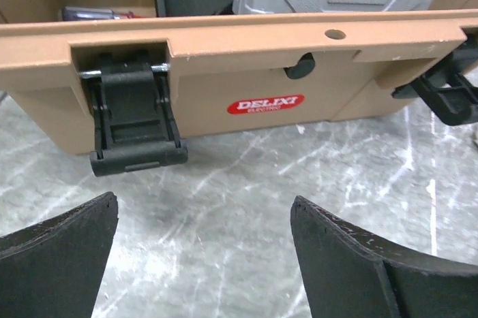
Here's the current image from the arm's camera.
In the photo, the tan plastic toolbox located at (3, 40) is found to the left of the gripper.
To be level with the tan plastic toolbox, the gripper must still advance 5.5 centimeters.
